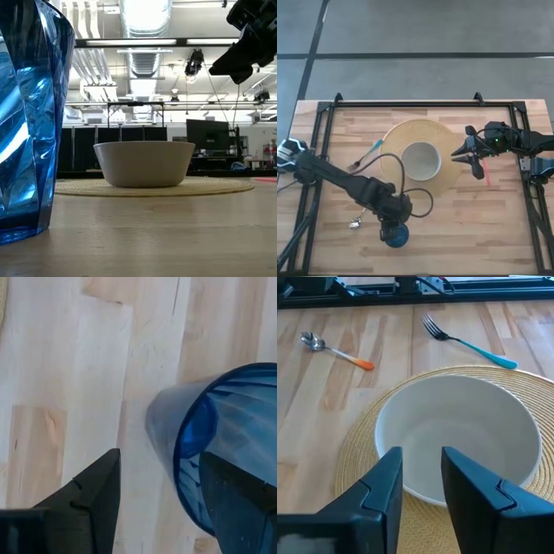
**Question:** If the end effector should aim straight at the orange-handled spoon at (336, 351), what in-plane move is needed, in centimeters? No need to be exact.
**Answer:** Left 13cm, up 0cm.

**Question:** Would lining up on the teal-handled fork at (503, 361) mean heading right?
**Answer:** Yep.

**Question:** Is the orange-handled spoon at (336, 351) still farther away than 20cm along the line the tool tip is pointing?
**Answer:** Yep.

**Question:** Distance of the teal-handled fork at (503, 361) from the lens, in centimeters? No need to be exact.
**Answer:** 43cm.

